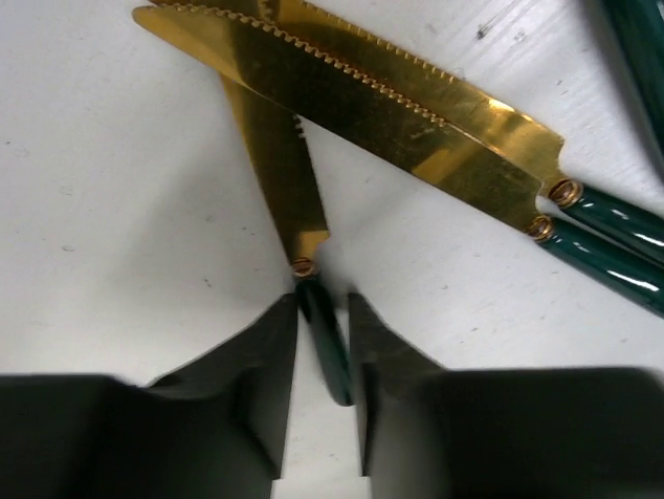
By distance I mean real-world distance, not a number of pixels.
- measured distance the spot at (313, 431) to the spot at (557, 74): 199 mm
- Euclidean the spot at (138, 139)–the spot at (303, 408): 149 mm
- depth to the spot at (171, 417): 46 mm
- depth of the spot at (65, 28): 90 mm
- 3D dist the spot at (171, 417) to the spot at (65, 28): 90 mm
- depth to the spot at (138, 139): 108 mm
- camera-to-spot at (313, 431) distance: 221 mm
